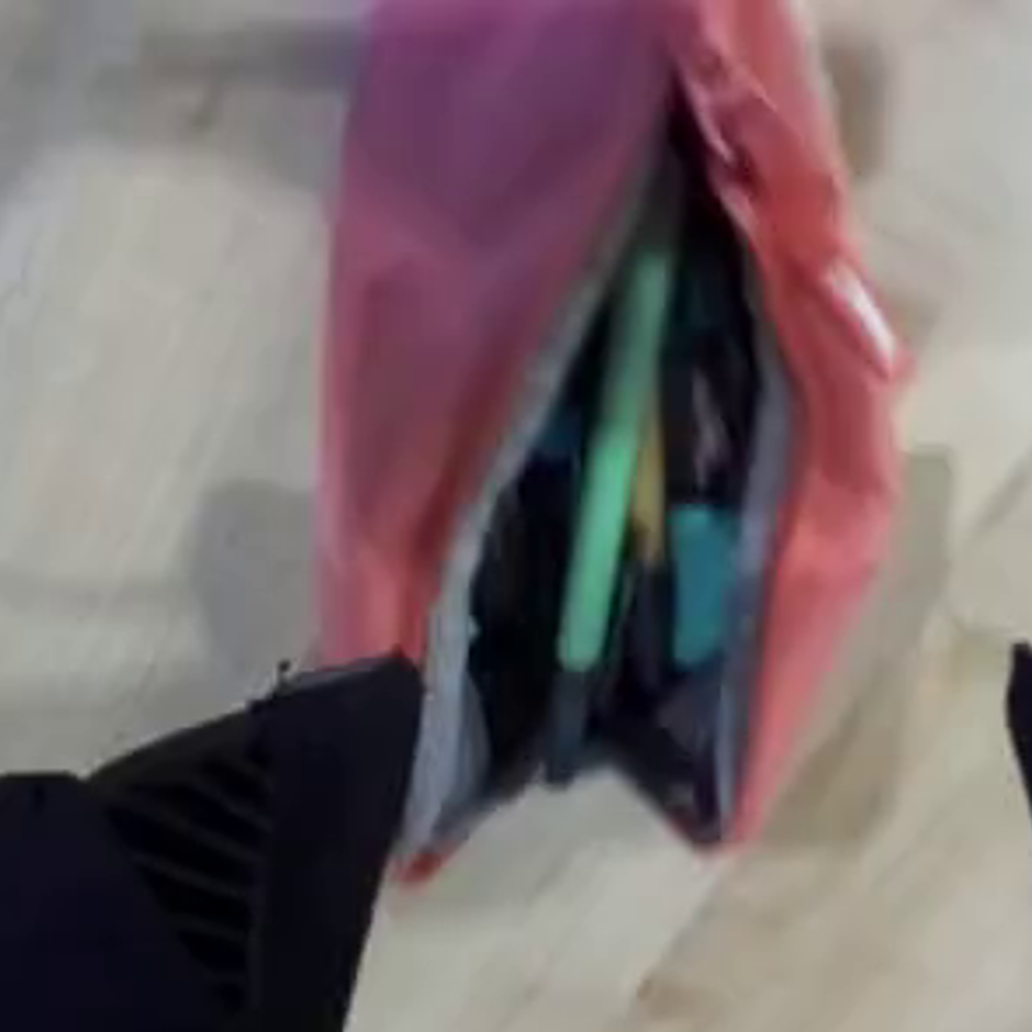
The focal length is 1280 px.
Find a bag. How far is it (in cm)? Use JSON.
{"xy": [610, 442], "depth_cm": 26.9}
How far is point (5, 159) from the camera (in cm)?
27.0
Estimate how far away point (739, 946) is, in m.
0.39
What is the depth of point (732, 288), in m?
0.25
